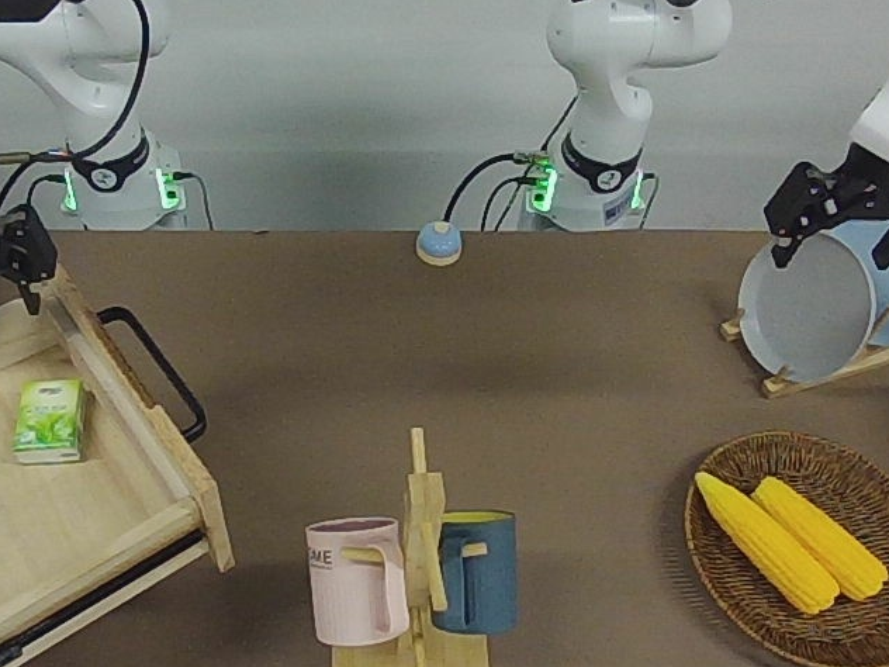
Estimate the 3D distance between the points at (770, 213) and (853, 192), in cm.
6.4
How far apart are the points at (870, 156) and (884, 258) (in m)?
0.143
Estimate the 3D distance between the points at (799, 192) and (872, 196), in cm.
5.7
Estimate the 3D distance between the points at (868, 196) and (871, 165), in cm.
4.0
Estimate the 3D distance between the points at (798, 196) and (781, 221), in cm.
2.7
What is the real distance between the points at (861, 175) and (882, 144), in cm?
8.6
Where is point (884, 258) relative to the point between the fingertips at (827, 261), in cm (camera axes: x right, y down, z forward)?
4.3, -0.1, -1.2
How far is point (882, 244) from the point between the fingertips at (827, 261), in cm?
4.7
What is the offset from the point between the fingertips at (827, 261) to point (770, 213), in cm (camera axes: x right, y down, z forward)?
-7.2, -3.4, -4.3
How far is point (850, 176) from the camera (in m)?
0.678
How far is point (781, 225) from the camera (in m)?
0.718
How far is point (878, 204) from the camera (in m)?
0.689
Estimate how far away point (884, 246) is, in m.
0.762
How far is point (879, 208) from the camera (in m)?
0.705
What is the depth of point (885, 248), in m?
0.762
